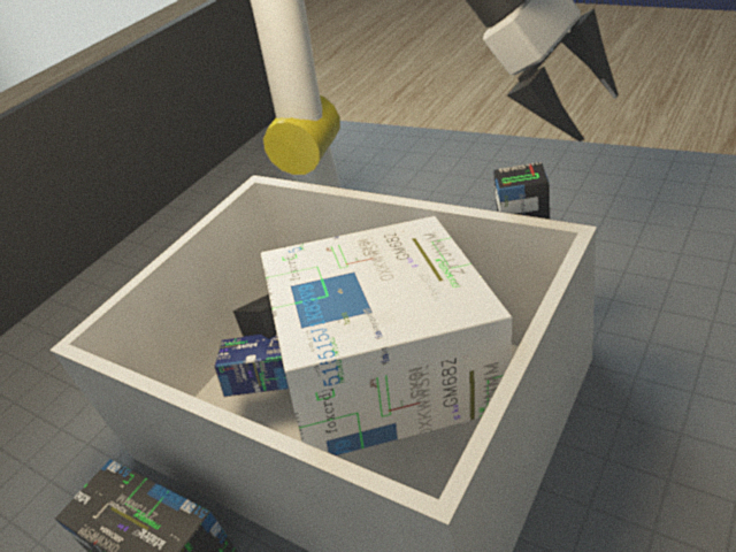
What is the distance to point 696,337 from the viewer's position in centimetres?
64.0

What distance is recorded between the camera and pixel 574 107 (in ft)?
8.63

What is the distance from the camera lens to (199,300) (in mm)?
694

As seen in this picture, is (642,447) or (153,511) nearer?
(153,511)

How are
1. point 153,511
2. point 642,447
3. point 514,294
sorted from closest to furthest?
point 153,511 < point 642,447 < point 514,294

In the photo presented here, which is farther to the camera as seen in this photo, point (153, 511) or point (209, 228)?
point (209, 228)

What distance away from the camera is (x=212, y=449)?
1.657ft

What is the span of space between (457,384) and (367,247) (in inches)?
6.12

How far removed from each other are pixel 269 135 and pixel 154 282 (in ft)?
0.81

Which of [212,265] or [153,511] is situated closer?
[153,511]

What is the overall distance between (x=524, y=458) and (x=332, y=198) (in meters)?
0.34

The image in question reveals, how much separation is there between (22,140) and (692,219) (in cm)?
89.9

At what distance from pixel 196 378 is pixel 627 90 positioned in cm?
250.5

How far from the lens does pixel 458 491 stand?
0.38 meters

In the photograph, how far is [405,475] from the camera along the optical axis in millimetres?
584

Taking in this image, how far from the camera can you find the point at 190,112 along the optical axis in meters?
1.10

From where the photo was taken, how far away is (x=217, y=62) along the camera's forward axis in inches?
44.29

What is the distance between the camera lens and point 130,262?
3.196 ft

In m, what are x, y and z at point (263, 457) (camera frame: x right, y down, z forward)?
(-0.076, 0.132, 0.453)

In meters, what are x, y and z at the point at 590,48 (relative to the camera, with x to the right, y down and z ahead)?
(0.238, -0.242, 0.665)

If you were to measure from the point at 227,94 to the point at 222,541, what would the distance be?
852 mm

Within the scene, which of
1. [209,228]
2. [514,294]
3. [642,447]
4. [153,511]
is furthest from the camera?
[209,228]

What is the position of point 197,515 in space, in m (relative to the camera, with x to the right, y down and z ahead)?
(-0.141, 0.197, 0.512)
